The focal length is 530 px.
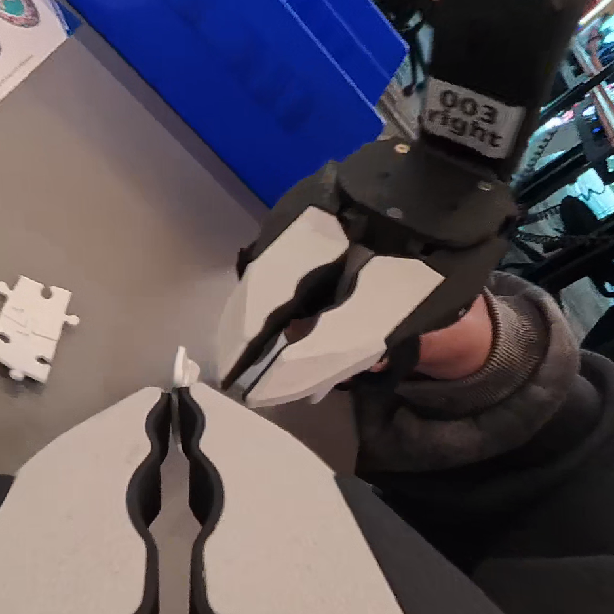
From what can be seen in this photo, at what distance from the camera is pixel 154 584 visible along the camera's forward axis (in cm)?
6.5

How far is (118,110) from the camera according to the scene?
376 mm

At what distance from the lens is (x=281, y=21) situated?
0.379 metres

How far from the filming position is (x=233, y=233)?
0.400 meters

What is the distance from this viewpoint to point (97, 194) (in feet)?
1.025

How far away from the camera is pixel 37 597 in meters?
0.059

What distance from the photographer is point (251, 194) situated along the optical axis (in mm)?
451

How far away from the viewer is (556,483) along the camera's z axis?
1.265 ft

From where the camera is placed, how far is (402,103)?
831mm
